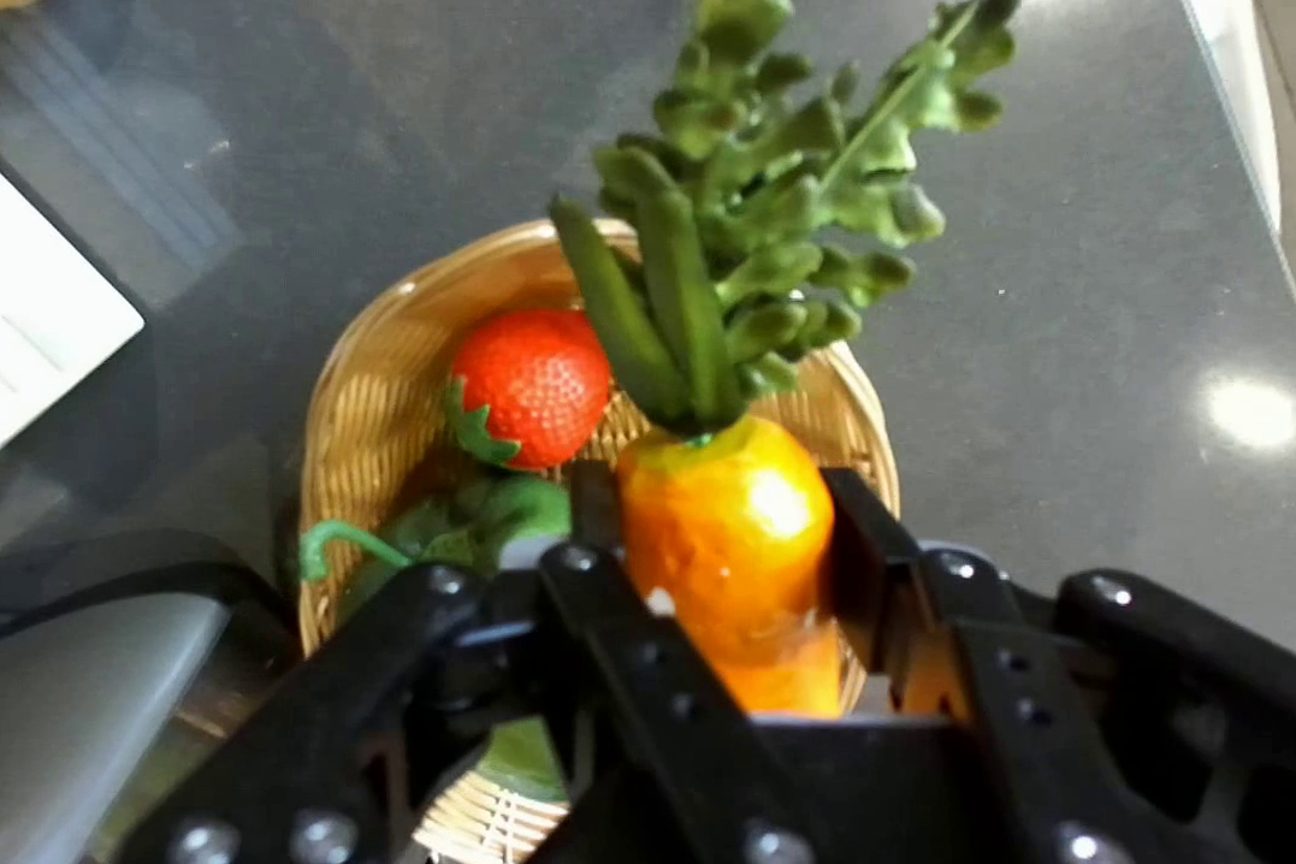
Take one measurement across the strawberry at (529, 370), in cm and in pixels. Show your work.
True span: about 4.2 cm
Opposite edges: (529, 309), (529, 471)
Span in pixels = 471 - 309 = 162 px
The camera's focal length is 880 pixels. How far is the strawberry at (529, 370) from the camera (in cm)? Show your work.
Depth = focal length * true span / span in pixels = 880 * 4.2 / 162 = 22.8 cm
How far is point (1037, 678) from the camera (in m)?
0.094
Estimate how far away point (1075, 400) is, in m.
0.272
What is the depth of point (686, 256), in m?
0.133
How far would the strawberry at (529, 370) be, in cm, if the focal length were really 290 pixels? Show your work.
Depth = focal length * true span / span in pixels = 290 * 4.2 / 162 = 7.5 cm
